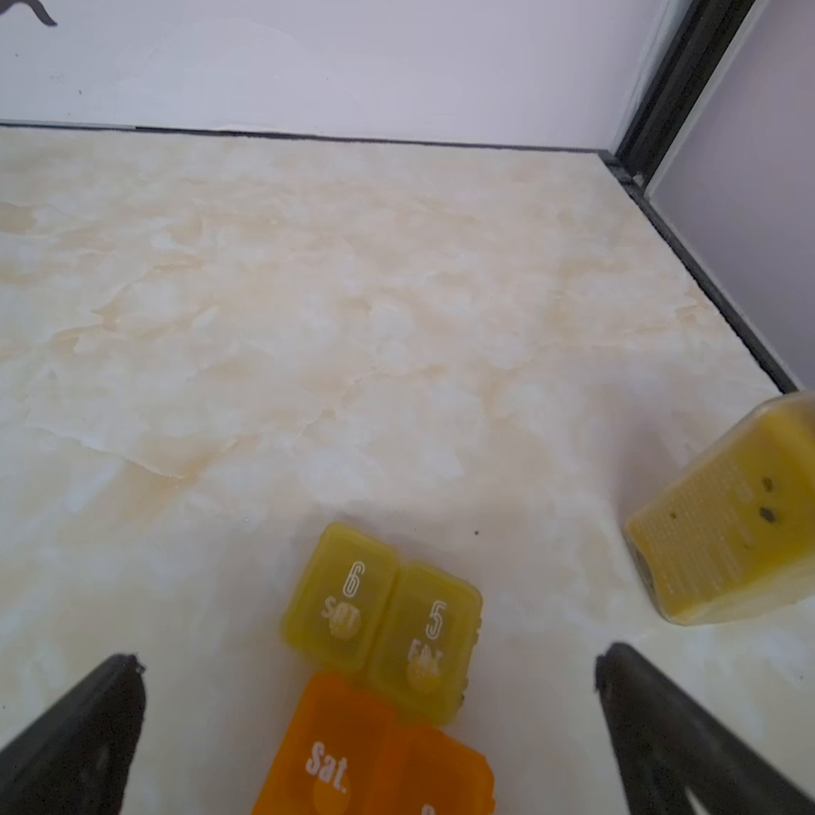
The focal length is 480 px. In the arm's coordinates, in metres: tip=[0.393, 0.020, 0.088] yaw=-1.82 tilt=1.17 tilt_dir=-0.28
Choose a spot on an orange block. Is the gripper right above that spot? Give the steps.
Orange block: at (370, 777)
Spot straight below the gripper: (357, 736)
Gap right in the picture ≈ 0.003 m
Gap up in the picture ≈ -0.009 m
Picture right, in the arm's axes = (cos(yaw), sin(yaw)) = (cos(-1.82), sin(-1.82)) = (-0.247, -0.969)
Picture up, in the arm's axes = (-sin(yaw), cos(yaw)) = (0.969, -0.247)
Move = gap right * picture right + gap up * picture up = 0.003 * (-0.247, -0.969) + (-0.009) * (0.969, -0.247) = (-0.009, -0.001) m
Target = tip + move = (0.393, 0.020) + (-0.009, -0.001) = (0.384, 0.019) m
Distance to move = sqrt((-0.009)^2 + (-0.001)^2) = 0.009 m
Lined up (within 0.02 m)? 0.009 < 0.02, so yes
